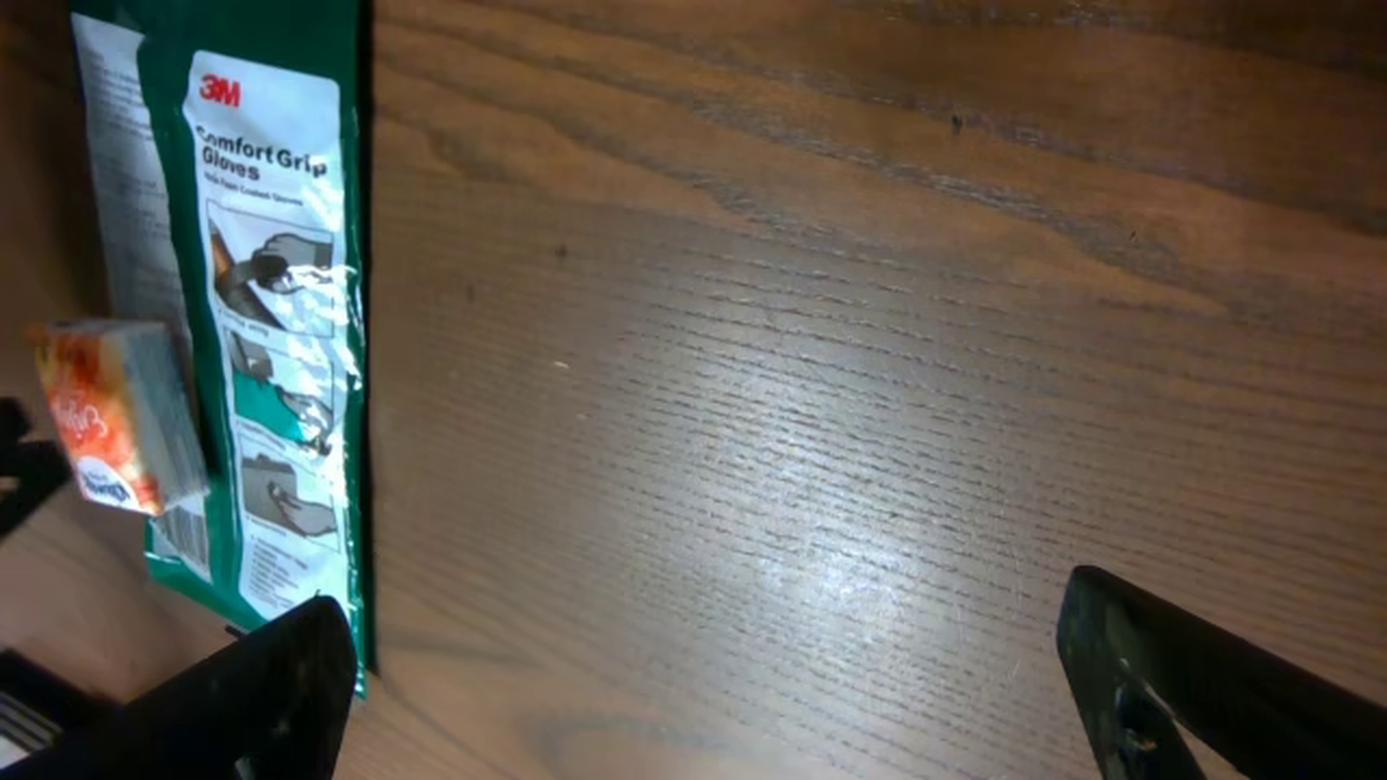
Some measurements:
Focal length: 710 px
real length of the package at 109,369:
77 millimetres
